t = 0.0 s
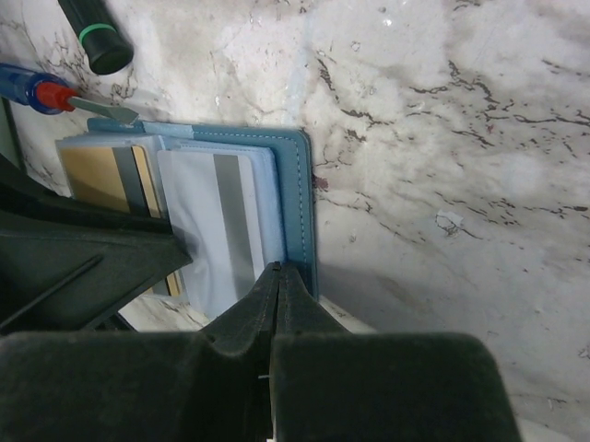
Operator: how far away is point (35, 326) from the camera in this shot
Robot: 157 mm
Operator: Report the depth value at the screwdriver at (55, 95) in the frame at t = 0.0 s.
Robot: 194 mm
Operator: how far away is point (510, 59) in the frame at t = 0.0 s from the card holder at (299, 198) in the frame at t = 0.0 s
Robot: 76 mm
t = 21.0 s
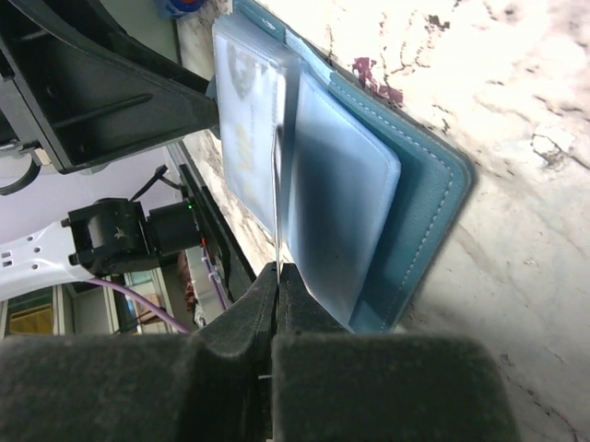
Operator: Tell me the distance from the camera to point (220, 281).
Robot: 510 mm
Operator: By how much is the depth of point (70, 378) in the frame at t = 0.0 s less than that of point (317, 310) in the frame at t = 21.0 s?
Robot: 63 mm
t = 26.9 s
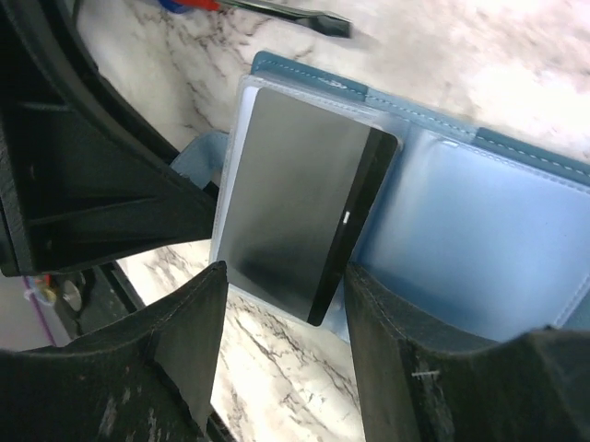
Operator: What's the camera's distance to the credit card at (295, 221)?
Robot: 142 mm
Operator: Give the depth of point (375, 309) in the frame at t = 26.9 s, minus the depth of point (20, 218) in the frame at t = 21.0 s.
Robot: -554 mm
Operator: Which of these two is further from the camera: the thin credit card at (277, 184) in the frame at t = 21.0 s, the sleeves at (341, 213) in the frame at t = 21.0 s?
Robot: The thin credit card
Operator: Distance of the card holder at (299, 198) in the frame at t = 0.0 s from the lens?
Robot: 134 mm
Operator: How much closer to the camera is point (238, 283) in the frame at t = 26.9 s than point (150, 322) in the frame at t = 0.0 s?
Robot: 115 mm
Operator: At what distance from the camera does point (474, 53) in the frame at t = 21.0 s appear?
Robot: 77 mm
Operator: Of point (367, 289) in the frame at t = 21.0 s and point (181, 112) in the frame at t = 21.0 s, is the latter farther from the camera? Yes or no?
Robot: Yes
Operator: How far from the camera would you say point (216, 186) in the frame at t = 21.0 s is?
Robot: 366 mm
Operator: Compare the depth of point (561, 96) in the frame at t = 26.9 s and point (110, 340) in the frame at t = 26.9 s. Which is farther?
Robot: Point (561, 96) in the frame at t = 26.9 s
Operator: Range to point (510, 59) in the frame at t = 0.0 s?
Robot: 83 mm
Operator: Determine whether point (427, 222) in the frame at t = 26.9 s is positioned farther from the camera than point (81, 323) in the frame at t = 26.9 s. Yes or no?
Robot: No
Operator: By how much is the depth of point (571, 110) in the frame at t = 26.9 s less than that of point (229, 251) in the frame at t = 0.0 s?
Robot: 60 mm
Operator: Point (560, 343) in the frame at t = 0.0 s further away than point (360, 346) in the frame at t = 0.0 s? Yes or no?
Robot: Yes
